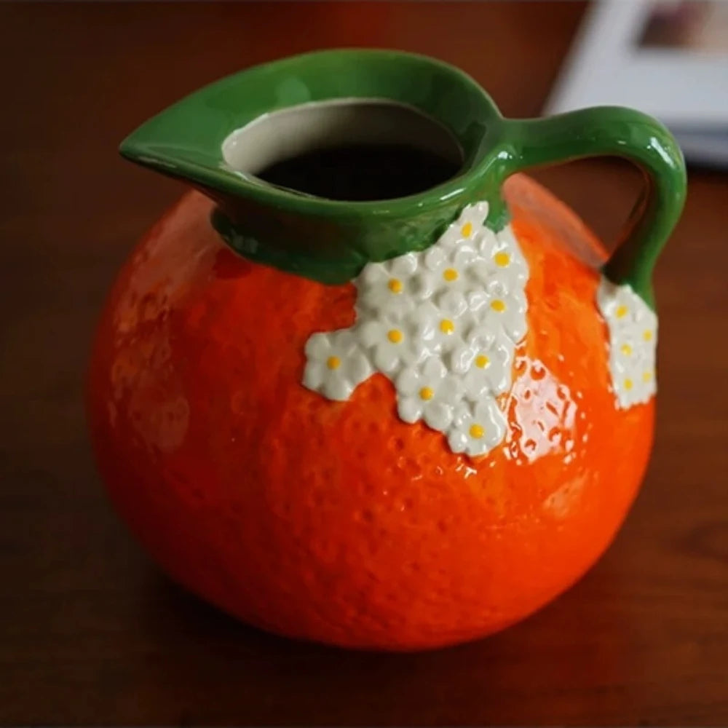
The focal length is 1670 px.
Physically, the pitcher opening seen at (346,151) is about 2.6 in in length.
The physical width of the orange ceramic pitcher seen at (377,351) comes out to 5.9 in.
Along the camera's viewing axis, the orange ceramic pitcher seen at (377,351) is 16.1 in out.
